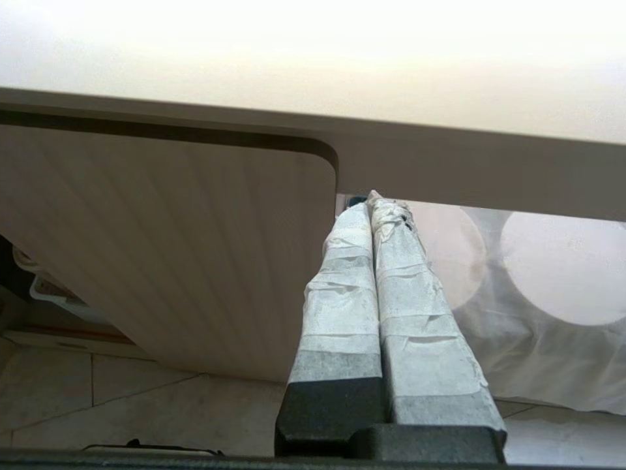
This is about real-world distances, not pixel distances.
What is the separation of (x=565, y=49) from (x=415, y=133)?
0.473 ft

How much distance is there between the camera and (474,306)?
64.7 centimetres

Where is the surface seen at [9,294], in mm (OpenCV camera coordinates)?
(-738, 144, 1038)

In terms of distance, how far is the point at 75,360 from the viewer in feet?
3.64

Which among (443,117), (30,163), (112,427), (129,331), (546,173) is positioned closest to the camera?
(443,117)

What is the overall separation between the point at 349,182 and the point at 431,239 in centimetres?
40.0

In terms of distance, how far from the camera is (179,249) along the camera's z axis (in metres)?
0.46

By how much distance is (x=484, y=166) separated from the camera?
301mm

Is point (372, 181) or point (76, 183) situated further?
point (76, 183)

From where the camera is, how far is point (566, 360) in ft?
2.20

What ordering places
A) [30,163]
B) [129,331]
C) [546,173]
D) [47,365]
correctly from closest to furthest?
1. [546,173]
2. [30,163]
3. [129,331]
4. [47,365]

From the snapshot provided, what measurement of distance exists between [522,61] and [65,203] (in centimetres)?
42.0

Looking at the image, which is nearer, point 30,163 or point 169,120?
point 169,120

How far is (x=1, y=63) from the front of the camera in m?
0.30

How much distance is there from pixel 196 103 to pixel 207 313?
0.42m

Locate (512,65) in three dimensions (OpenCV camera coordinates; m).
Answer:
(0.144, -0.123, 0.293)

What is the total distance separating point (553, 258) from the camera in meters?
0.66

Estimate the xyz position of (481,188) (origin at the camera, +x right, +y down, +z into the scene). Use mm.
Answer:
(134, -37, 325)

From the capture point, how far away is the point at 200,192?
14.12 inches

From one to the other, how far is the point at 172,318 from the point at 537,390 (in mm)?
711

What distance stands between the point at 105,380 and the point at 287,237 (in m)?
0.92

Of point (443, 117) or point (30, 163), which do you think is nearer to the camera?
point (443, 117)

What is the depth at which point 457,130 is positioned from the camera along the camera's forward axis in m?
0.27
